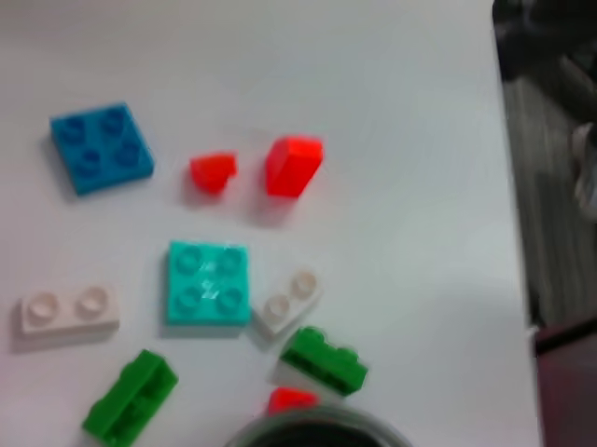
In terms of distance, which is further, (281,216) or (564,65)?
(564,65)

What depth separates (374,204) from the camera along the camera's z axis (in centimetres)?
27.1

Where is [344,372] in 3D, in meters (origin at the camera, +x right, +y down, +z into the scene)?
(0.020, 0.055, 0.215)

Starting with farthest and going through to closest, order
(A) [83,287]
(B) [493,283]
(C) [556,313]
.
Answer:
(C) [556,313], (B) [493,283], (A) [83,287]

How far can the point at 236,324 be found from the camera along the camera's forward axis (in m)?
0.220

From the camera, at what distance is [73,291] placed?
0.200 metres

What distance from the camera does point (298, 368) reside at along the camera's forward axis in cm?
22.3

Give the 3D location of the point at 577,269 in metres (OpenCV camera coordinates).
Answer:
(0.662, 0.098, 1.332)

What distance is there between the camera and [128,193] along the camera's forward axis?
0.233 metres

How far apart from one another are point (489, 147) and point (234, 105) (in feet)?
0.464

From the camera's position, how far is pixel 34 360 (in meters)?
0.196

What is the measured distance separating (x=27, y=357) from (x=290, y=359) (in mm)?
93

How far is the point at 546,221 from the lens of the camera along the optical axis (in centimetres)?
137.4

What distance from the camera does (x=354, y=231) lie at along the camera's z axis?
261mm

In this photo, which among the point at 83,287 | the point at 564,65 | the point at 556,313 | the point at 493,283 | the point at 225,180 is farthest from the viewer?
the point at 564,65

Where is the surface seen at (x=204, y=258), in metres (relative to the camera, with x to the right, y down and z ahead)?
(-0.034, 0.012, 0.221)

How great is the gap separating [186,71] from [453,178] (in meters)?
0.144

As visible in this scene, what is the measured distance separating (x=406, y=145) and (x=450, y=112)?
40mm

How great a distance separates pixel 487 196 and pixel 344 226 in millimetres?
86

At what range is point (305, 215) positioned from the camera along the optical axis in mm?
256

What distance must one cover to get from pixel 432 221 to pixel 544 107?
1.443 m

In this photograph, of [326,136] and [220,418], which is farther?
[326,136]
